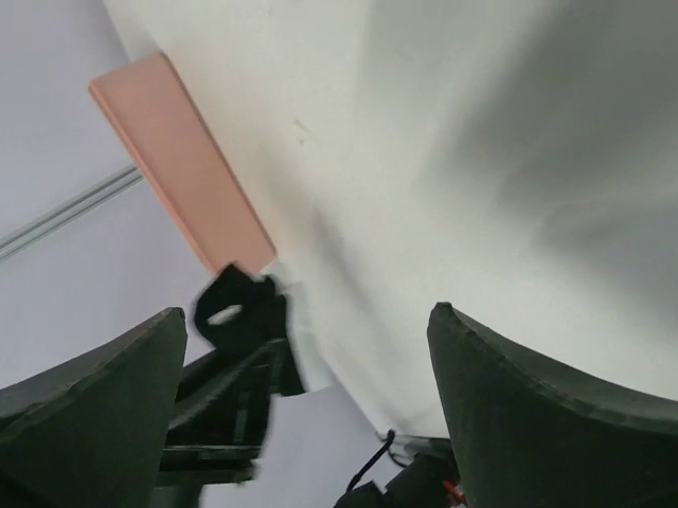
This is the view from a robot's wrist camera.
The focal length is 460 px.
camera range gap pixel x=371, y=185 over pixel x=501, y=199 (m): 0.08
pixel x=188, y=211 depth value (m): 0.53
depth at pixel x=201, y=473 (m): 0.29
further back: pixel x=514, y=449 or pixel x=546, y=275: pixel x=546, y=275
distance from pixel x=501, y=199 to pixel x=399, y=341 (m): 0.23
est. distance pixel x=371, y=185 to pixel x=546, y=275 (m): 0.11
